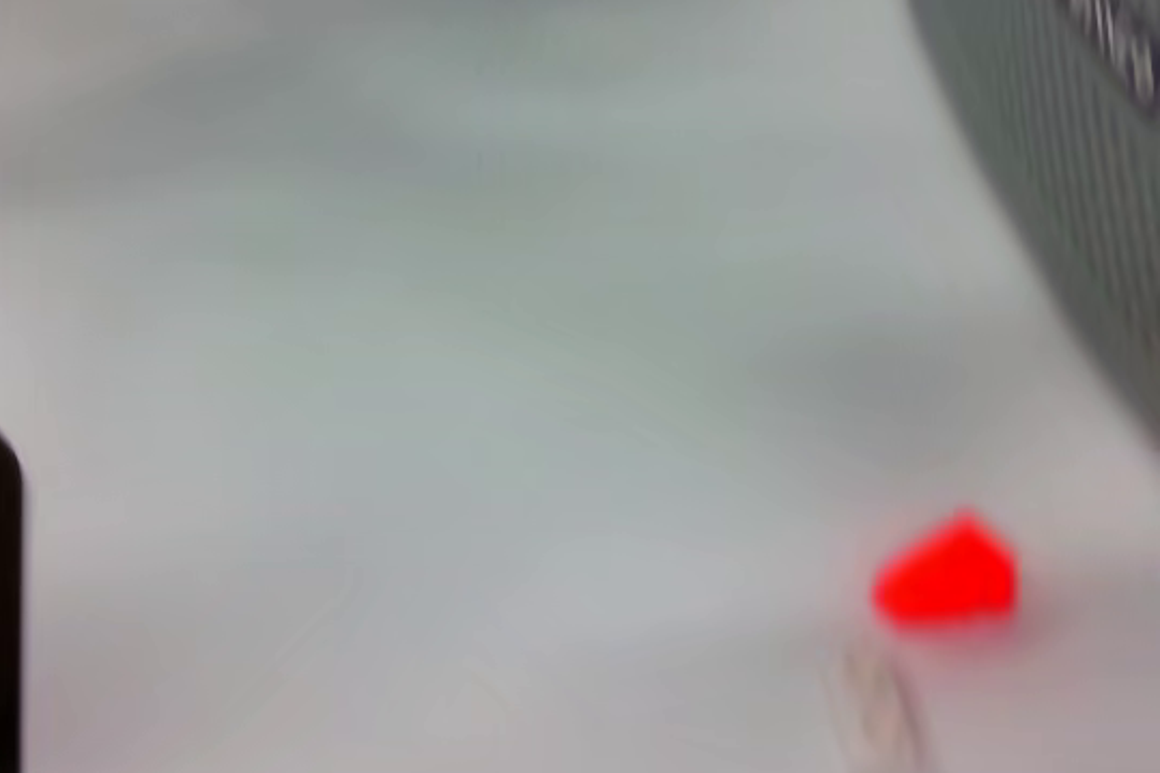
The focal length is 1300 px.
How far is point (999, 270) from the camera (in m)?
0.41
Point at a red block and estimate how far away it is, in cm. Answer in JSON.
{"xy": [956, 575], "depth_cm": 34.1}
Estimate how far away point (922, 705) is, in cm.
33.0
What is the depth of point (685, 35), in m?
0.49
